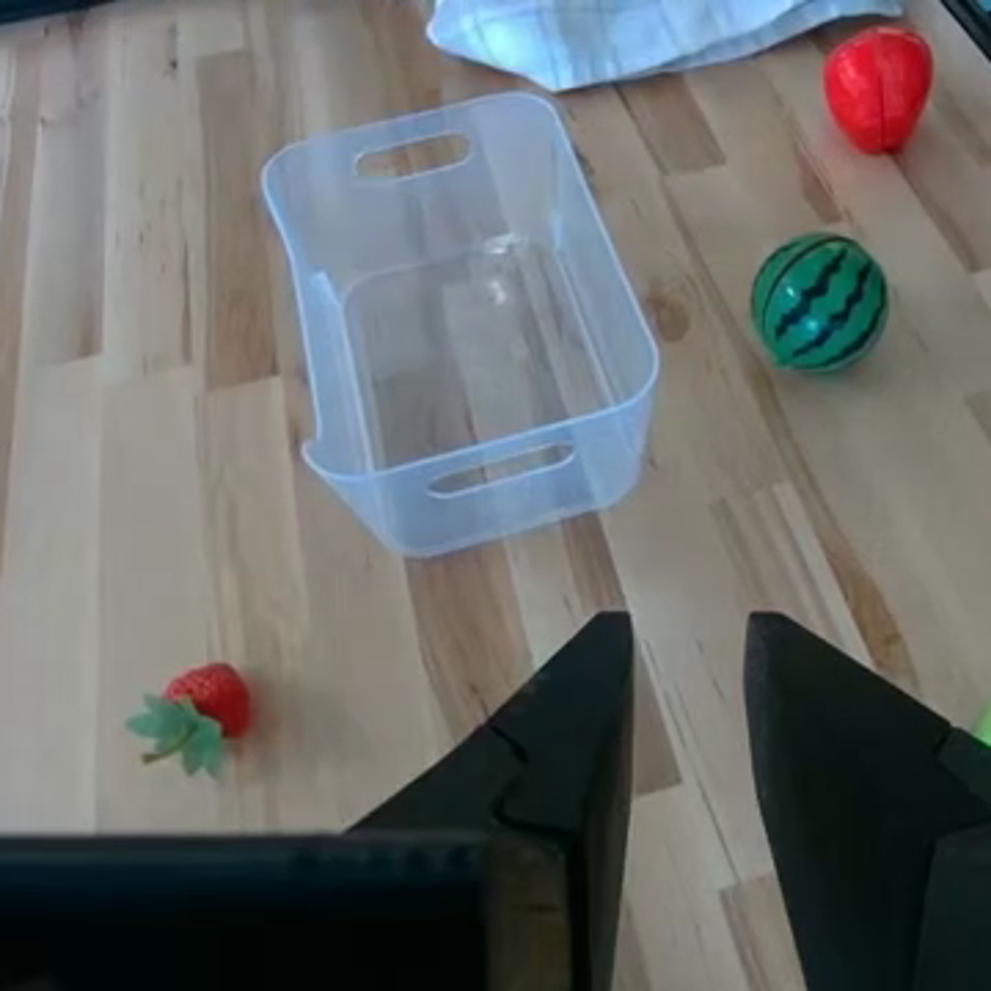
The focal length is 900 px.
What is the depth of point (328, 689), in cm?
36.5
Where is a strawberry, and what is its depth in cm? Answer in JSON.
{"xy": [196, 717], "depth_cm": 33.1}
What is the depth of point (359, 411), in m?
0.435
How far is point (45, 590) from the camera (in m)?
0.394
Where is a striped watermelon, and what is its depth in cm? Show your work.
Pixel: (821, 284)
Edges: (820, 235), (820, 370)
Apparent span = 370 - 235 = 135 px
True span ≈ 6.0 cm
Depth = focal length · true span / apparent span = 900 · 6.0 / 135 = 40.0 cm
